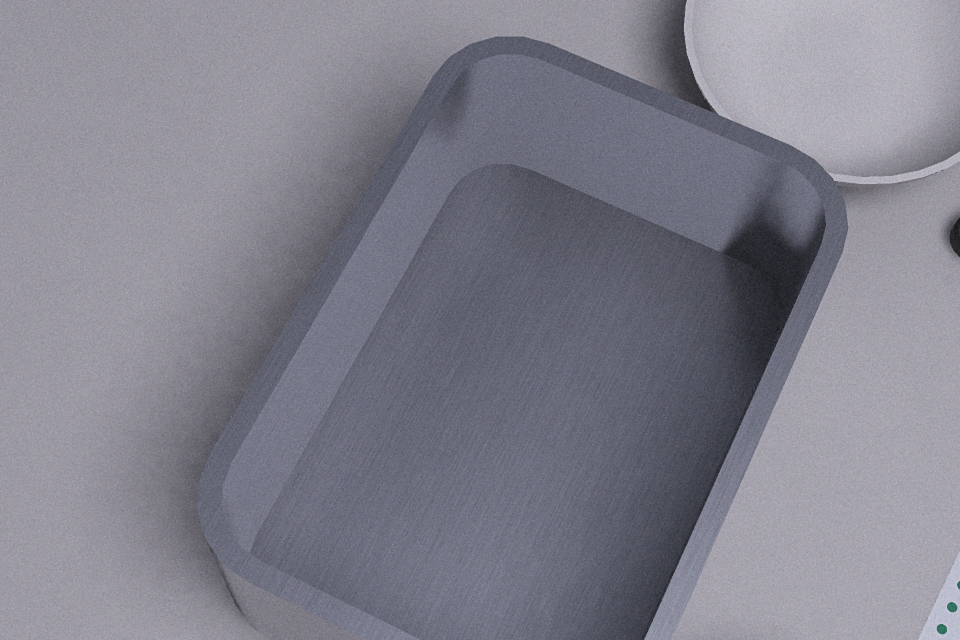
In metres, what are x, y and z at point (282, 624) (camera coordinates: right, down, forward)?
(-0.062, 0.096, 0.509)

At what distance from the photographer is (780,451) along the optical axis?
579 mm

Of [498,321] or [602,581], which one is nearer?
[602,581]

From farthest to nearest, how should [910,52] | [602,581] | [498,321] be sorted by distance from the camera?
[910,52]
[498,321]
[602,581]

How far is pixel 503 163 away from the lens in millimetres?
621

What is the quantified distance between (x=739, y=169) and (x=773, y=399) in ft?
0.300

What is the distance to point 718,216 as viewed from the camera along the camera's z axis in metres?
0.586

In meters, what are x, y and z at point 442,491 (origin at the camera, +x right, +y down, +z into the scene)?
(-0.013, 0.060, 0.567)

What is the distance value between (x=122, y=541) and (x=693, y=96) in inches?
10.90

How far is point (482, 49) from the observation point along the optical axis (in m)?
0.553

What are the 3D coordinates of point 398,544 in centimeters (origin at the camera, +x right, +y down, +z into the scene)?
(-2.8, 7.7, 55.9)

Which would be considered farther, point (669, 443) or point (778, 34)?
point (778, 34)

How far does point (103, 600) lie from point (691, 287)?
0.238 meters

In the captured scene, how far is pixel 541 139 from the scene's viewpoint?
23.51 inches

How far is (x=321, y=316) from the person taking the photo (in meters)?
0.516

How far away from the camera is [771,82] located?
638mm

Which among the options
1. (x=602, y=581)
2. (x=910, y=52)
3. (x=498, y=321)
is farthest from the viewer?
(x=910, y=52)

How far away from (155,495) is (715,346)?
0.208 m

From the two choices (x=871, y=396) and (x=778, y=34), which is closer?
(x=871, y=396)

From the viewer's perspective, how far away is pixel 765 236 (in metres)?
0.582

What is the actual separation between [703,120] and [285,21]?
19.3 cm

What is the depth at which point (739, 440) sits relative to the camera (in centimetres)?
49.7

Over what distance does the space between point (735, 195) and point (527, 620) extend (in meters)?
0.164
